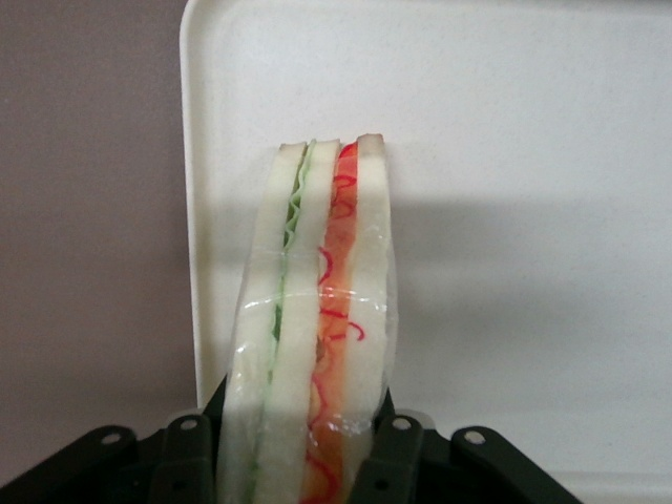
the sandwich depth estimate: 12 cm
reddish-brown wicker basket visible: False
